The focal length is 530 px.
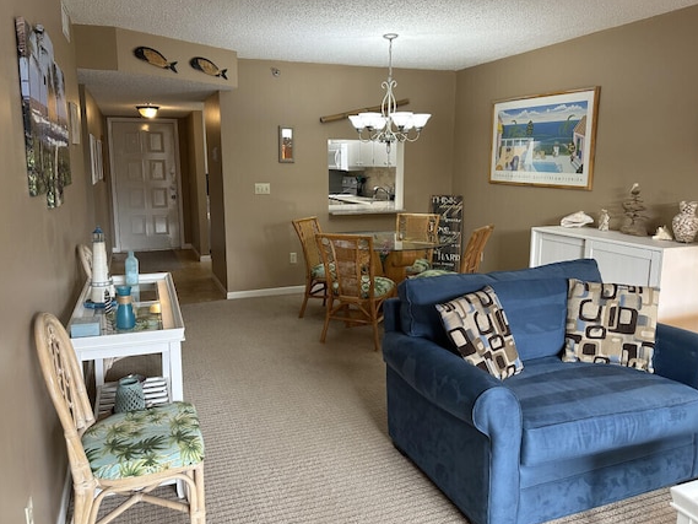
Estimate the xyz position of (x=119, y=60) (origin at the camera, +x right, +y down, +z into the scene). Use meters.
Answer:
(-1.87, -1.64, 4.29)

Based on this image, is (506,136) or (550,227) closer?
(550,227)

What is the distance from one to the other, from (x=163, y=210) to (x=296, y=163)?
4022mm

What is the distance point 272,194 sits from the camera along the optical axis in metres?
5.85

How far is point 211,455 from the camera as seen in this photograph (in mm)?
2714

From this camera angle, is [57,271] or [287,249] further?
[287,249]

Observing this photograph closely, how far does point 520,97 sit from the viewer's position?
534 cm

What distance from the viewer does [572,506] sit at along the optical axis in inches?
86.8

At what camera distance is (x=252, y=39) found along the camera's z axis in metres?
4.68

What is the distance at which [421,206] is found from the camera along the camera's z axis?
6.52 metres

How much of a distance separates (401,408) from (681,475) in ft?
4.13

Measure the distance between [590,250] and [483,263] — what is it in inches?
78.5

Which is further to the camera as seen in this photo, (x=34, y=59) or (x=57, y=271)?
(x=57, y=271)

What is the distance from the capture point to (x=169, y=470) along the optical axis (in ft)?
5.95

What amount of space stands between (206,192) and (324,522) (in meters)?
6.38

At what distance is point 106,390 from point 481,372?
1781 millimetres

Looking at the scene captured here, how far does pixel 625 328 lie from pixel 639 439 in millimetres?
625

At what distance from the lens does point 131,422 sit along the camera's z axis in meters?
1.99

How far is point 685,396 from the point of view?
2.32m

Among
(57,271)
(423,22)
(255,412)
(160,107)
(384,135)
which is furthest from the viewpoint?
(160,107)

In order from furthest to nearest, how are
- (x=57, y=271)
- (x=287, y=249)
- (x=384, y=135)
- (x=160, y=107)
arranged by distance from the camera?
(x=160, y=107), (x=287, y=249), (x=384, y=135), (x=57, y=271)

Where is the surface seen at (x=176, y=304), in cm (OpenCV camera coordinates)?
(-83, 21, 255)

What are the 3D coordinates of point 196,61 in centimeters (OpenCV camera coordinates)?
(-140, -183, 483)
